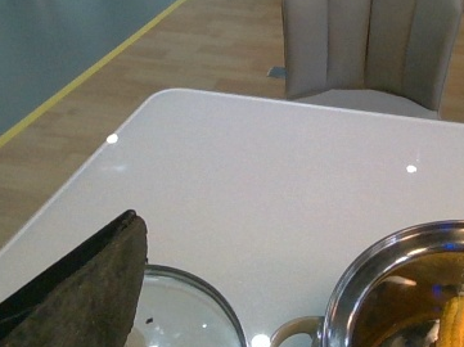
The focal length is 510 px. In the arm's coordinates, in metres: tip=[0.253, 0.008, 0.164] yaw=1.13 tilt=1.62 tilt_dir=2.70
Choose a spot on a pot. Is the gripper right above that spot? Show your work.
Pot: pixel (341, 324)
Where the gripper would land: below the image
Gap right in the image ≈ 0.020 m
Gap up in the image ≈ 0.157 m
Image right, in the arm's axes = (cos(yaw), sin(yaw)) = (cos(1.13), sin(1.13)) = (0.427, 0.904)
Image up, in the arm's axes = (-sin(yaw), cos(yaw)) = (-0.904, 0.427)
Move = gap right × image right + gap up × image up = 0.020 × (0.427, 0.904) + 0.157 × (-0.904, 0.427) = (-0.133, 0.085) m
New position = tip + move = (0.253, 0.008) + (-0.133, 0.085) = (0.120, 0.093) m
Length of the move = √((-0.133)² + 0.085²) = 0.158 m
Lined up (within 0.02 m)? 0.158 ≥ 0.02, so no
